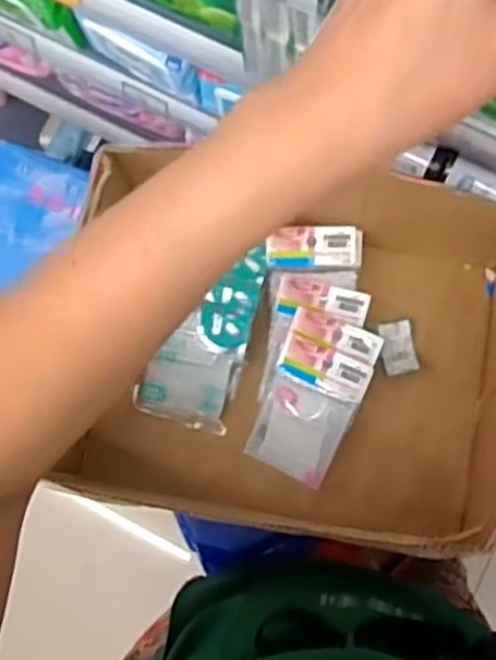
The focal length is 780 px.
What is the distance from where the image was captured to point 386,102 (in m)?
0.244

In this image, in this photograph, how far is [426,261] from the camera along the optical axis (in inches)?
30.26

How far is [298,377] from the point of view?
70.2 centimetres

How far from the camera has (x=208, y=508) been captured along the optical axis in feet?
2.439

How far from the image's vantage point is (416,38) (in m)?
0.240

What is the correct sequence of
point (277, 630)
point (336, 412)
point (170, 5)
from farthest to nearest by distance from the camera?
point (170, 5)
point (336, 412)
point (277, 630)

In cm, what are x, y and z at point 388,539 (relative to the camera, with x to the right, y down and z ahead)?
(10.7, 15.9, 58.1)

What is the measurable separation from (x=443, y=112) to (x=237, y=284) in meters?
0.469

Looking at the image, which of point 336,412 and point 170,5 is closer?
point 336,412

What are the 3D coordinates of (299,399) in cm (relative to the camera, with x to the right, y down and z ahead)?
(4.7, 6.3, 70.4)

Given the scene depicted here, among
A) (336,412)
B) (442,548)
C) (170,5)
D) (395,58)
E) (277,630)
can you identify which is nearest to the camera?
(395,58)

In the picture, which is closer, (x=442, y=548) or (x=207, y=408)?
(x=442, y=548)

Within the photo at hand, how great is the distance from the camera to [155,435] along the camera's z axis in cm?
73.9

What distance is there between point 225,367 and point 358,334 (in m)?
0.127

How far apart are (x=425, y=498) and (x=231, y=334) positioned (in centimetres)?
23.5

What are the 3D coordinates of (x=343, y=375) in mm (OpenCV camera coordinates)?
(87, 41, 698)

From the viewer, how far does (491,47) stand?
0.247 metres

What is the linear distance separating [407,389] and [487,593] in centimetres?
85.7

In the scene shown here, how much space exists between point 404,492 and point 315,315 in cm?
18.5

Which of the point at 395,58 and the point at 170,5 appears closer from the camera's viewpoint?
the point at 395,58

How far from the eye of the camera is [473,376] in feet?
2.380

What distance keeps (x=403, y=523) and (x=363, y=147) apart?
0.530m

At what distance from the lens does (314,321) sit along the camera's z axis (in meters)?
0.712
